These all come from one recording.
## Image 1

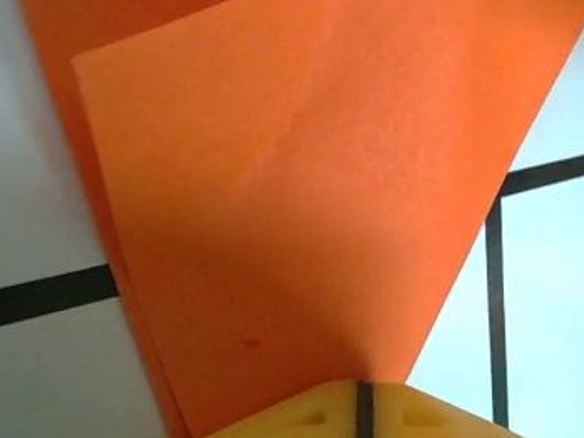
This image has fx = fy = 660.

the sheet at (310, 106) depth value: 0.080 m
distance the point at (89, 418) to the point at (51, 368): 0.008 m
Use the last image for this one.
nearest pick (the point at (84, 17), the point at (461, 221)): the point at (84, 17)
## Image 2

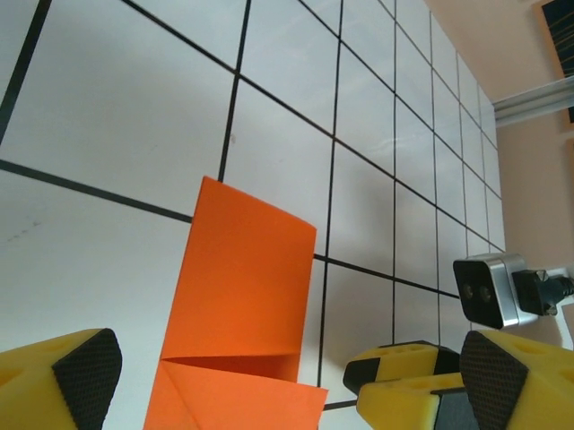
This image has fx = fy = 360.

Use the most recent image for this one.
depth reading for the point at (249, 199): 0.216 m
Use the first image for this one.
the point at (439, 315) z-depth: 0.105 m
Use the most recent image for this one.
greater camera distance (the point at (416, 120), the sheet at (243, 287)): the point at (416, 120)
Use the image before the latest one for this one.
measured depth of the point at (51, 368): 0.076 m
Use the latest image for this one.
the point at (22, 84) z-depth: 0.140 m
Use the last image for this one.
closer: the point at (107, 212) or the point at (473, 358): the point at (473, 358)
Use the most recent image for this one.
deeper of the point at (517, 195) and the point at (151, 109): the point at (517, 195)
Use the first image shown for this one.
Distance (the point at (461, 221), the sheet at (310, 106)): 0.032 m
